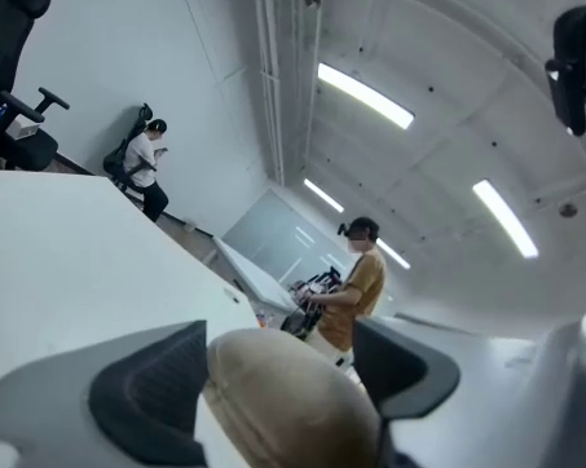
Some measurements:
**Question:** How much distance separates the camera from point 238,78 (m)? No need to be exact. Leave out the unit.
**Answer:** 2.3

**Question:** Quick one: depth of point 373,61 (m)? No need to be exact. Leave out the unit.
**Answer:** 1.9

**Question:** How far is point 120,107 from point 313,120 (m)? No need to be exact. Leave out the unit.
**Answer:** 3.5

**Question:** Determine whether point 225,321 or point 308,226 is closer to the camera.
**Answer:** point 225,321

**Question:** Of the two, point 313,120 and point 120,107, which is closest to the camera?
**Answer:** point 120,107

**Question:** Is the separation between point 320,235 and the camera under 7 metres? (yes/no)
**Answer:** yes

